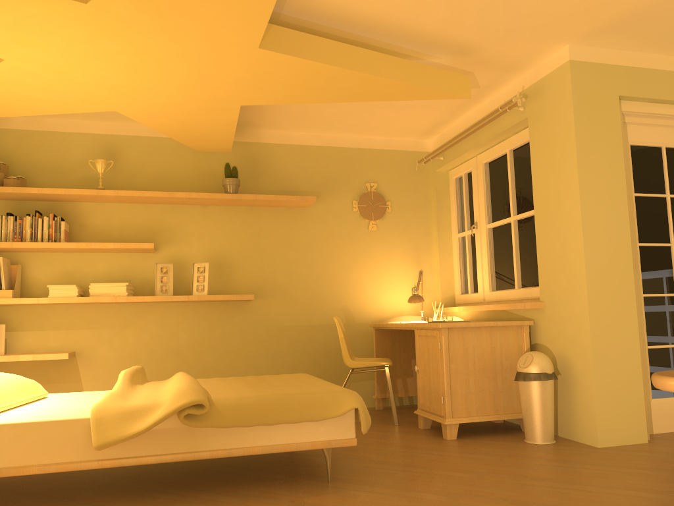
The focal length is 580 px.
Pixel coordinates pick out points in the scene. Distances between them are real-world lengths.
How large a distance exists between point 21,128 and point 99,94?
4.73 feet

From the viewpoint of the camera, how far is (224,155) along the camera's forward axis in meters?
4.95

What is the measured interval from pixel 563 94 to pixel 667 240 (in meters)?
1.22

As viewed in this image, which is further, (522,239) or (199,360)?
(199,360)

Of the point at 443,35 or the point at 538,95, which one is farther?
the point at 538,95

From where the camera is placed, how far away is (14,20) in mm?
2651

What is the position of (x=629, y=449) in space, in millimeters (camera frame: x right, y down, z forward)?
(1635, 1094, 3262)

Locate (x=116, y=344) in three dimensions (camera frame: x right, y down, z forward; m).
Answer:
(-1.72, 0.71, 4.55)

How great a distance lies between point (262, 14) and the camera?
266 cm

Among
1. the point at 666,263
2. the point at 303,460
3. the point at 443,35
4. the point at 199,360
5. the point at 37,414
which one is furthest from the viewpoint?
the point at 199,360

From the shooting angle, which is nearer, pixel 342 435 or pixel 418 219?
pixel 342 435

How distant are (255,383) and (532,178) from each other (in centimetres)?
226

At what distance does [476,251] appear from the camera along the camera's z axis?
4.90m

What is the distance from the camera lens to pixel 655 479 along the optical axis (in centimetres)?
266

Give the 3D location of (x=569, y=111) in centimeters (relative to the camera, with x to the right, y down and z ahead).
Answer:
(142, -86, 356)

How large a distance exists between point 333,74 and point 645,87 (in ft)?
6.59

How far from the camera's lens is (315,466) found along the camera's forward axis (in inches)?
120

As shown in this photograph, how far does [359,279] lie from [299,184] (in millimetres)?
984

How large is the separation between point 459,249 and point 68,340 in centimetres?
333

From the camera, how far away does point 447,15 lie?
3.20 meters

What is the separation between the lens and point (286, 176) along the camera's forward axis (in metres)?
5.08

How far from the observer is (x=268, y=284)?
4.92 meters

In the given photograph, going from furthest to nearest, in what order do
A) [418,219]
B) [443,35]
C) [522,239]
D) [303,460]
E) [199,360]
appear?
1. [418,219]
2. [199,360]
3. [522,239]
4. [443,35]
5. [303,460]
